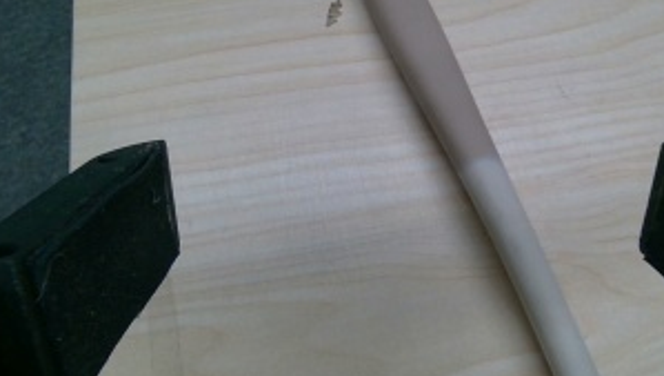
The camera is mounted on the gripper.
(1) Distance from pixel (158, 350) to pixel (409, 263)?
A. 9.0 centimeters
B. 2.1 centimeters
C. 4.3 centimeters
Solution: A. 9.0 centimeters
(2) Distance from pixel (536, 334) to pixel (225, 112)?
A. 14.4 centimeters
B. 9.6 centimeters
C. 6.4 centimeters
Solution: A. 14.4 centimeters
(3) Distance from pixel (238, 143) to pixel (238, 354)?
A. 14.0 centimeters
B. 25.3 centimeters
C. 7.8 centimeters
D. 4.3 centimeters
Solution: C. 7.8 centimeters
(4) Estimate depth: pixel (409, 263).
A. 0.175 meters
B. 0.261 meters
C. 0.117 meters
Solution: A. 0.175 meters
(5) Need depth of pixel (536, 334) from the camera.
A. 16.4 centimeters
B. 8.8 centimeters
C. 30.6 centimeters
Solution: A. 16.4 centimeters
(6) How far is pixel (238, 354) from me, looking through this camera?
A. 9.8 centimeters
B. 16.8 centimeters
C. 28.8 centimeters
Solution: B. 16.8 centimeters
